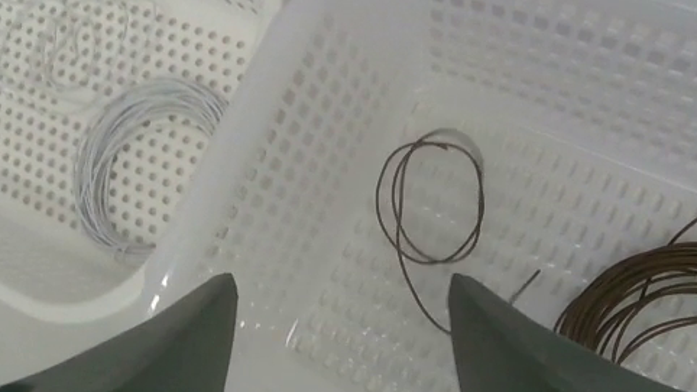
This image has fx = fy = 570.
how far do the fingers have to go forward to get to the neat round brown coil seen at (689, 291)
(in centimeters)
7.6

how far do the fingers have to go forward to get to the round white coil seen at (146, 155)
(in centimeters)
20.2

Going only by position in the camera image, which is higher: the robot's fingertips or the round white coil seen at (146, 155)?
the round white coil seen at (146, 155)

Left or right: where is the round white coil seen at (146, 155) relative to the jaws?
left

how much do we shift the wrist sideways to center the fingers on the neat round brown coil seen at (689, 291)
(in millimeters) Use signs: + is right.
174

